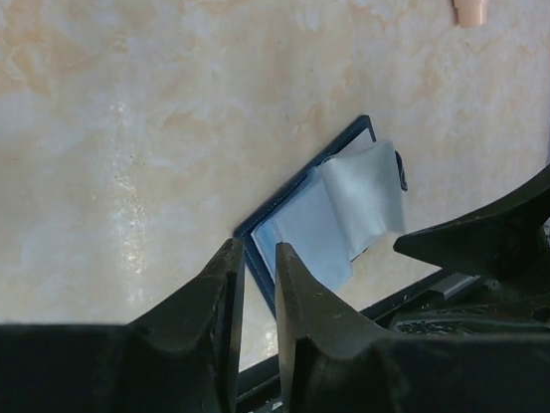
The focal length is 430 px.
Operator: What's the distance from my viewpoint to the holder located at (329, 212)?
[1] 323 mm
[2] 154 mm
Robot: 1
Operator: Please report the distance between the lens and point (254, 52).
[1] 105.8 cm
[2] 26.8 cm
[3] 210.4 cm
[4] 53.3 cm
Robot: 2
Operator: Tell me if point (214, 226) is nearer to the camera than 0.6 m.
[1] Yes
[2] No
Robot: 1
